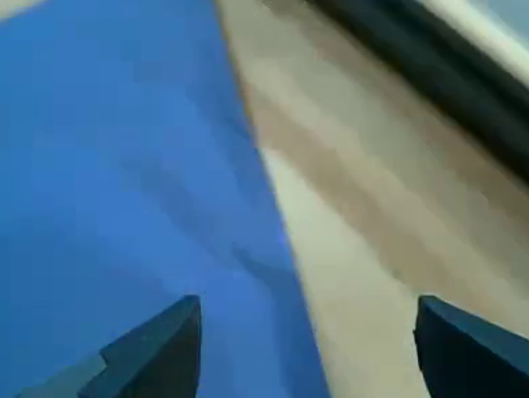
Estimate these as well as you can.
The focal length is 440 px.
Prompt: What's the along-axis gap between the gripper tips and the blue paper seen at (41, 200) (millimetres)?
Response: It's 97 mm.

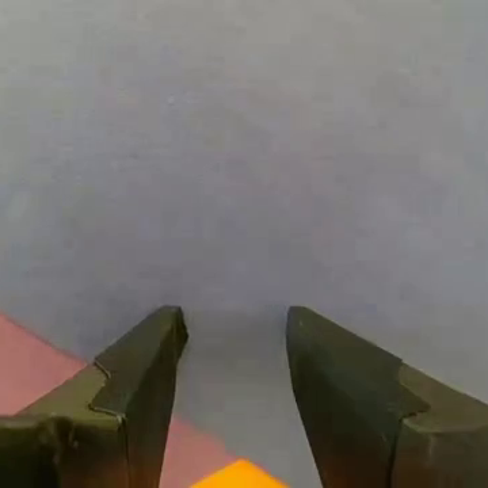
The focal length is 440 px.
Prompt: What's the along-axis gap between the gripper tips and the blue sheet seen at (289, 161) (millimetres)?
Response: It's 7 mm.

